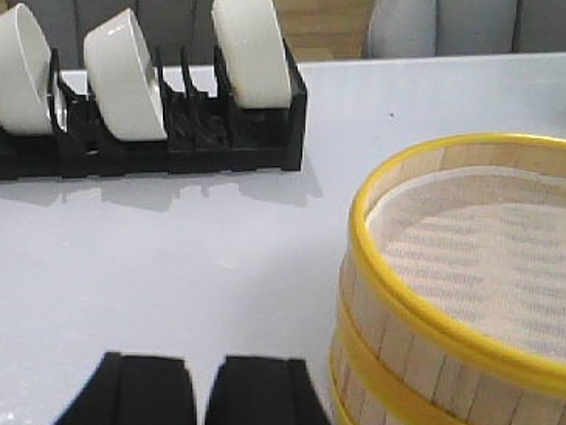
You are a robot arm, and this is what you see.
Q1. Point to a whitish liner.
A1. column 534, row 259

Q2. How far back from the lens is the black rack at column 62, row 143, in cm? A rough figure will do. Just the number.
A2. 65

